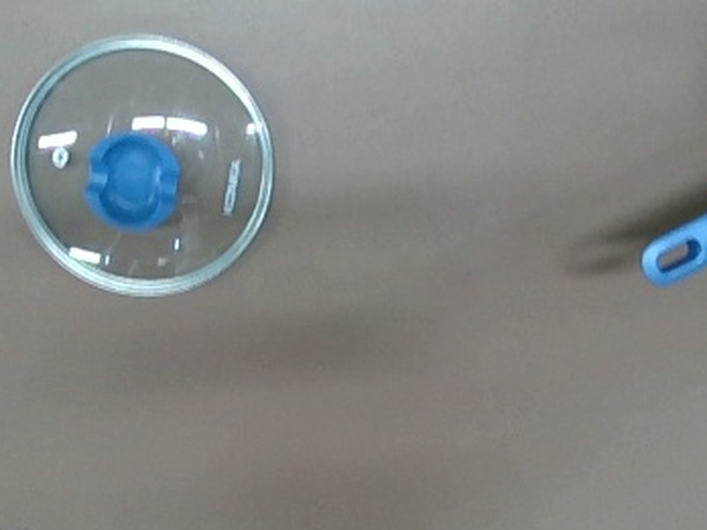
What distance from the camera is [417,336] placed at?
1.876 feet

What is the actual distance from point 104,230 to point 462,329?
26.1 centimetres

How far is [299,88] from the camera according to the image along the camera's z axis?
0.519 meters

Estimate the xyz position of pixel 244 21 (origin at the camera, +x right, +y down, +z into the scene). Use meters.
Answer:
(-0.071, -0.158, 0.504)

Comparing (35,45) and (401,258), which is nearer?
(35,45)

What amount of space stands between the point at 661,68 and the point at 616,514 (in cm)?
34.1

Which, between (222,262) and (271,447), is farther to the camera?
(271,447)

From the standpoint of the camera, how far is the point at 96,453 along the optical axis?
56.9cm

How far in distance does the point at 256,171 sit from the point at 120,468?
0.793 feet

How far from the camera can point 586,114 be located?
1.785ft

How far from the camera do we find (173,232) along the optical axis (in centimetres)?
53.3

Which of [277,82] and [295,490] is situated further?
[295,490]

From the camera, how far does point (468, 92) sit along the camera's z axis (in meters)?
0.532

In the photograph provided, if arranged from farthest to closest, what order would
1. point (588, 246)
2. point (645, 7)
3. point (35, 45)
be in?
1. point (588, 246)
2. point (645, 7)
3. point (35, 45)

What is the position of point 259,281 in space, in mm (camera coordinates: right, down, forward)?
(-66, 11, 550)

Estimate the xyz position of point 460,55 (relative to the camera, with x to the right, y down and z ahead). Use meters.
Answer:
(0.071, -0.139, 0.525)

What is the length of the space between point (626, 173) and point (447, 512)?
0.286m

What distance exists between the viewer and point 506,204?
0.554 metres

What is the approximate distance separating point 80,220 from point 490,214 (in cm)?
28.2

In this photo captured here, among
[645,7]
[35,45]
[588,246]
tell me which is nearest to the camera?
[35,45]

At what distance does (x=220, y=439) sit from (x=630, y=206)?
34.0 cm

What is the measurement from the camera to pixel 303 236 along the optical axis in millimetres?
545

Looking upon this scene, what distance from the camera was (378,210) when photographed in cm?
54.6
